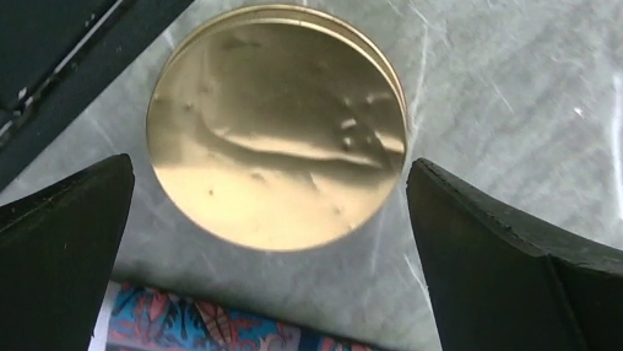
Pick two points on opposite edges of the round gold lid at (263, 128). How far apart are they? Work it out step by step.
Physical size ≈ 7.7 cm
Edge pixels: (146, 128), (407, 128)
Apparent size = 407 - 146 = 261 px
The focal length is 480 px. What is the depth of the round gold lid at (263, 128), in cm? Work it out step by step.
Distance = focal length * physical size / apparent size = 480 * 7.7 / 261 = 14.2 cm
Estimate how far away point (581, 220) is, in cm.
17.1
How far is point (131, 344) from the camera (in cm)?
19.8
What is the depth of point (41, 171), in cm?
17.5
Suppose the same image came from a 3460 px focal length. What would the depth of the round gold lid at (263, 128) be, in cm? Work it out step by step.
Distance = focal length * physical size / apparent size = 3460 * 7.7 / 261 = 102.1 cm
